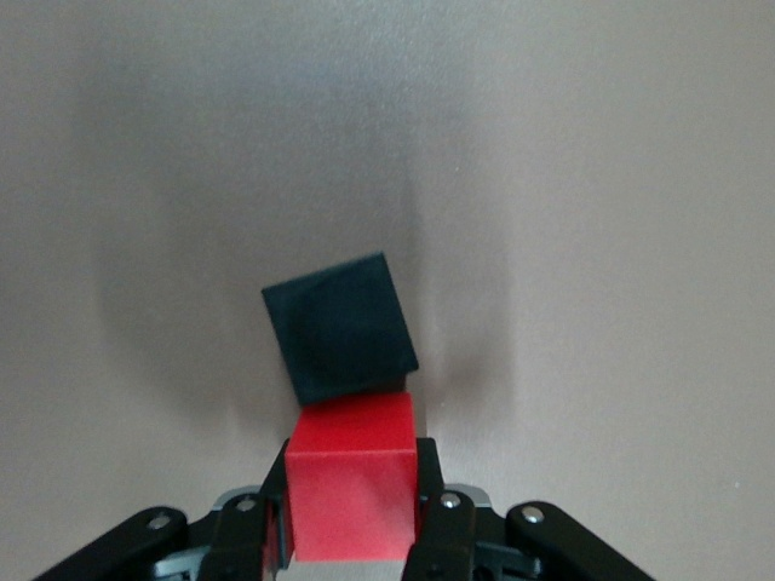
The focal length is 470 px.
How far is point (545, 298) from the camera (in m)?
0.164
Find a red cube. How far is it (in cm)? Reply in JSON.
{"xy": [354, 492], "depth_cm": 11.8}
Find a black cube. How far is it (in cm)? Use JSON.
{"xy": [339, 327], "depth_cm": 12.5}
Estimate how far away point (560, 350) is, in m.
0.166
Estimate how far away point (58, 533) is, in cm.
16.1
